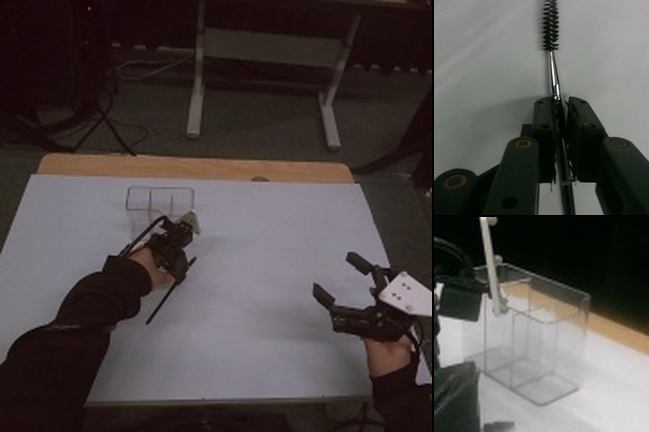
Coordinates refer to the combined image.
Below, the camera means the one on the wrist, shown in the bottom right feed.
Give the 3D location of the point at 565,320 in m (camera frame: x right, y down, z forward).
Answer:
(0.023, -0.003, 0.397)

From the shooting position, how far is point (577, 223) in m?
1.694

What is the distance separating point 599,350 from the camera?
0.540 metres

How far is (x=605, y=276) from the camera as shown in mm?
1833

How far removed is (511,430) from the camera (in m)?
0.381

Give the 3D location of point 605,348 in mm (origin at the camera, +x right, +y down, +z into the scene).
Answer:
(83, 31, 550)

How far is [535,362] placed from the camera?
0.406 m

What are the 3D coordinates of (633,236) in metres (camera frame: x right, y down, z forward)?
(0.358, -0.338, 1.680)

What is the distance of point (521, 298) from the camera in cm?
46.9

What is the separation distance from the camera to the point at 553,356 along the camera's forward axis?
408 mm

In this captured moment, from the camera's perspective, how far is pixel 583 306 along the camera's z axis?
0.408m

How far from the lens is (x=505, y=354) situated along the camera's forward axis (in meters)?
0.435

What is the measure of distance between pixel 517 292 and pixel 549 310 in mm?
42
